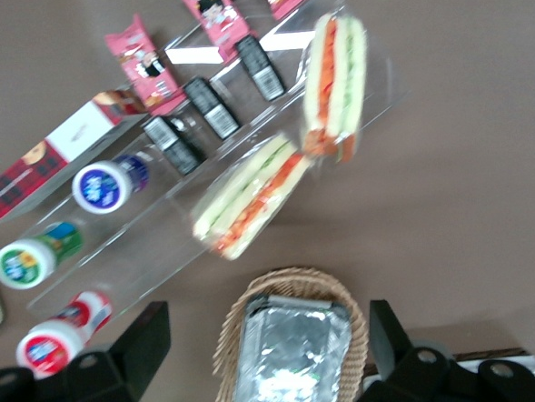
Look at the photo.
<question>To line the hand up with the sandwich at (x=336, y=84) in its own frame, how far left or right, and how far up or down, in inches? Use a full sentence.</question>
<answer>Aligning the claw with the sandwich at (x=336, y=84) in the gripper's own frame takes 1.8 in to the right and 4.8 in up.</answer>
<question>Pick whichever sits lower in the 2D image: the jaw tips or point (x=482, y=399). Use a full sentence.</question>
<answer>In the 2D image, point (x=482, y=399) appears lower than the jaw tips.</answer>
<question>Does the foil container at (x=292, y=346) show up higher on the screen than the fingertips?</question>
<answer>No.</answer>
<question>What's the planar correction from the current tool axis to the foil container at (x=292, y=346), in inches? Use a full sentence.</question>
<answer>To line the gripper up with the foil container at (x=292, y=346) in its own frame, it should move 0.2 in to the right and 9.5 in down.</answer>
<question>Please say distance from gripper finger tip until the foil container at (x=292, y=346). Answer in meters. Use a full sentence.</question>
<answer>The gap from the gripper tips to the foil container at (x=292, y=346) is around 0.425 m.</answer>
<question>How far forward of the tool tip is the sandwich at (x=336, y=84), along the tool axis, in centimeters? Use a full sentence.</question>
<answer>Depth-wise, along the approach, the sandwich at (x=336, y=84) lies in front of the fingers by 17.0 cm.</answer>
